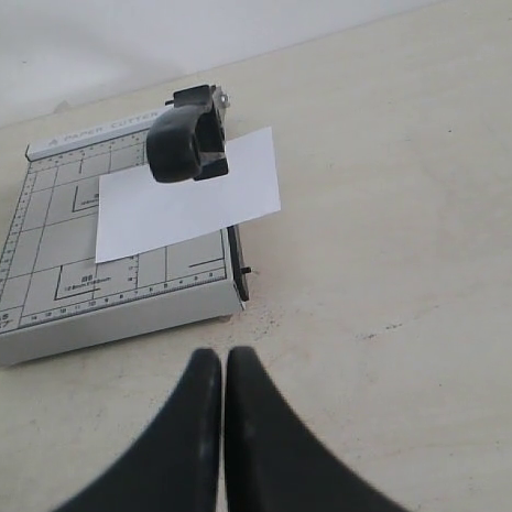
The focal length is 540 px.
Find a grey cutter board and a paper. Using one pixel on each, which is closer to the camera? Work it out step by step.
Grey cutter board: at (55, 302), depth: about 35.9 cm
Paper: at (145, 215), depth: about 39.7 cm
Depths: 35.9 < 39.7
Closer to the camera: grey cutter board
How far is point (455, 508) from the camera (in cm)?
24.9
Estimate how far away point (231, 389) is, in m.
0.098
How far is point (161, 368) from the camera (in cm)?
34.5
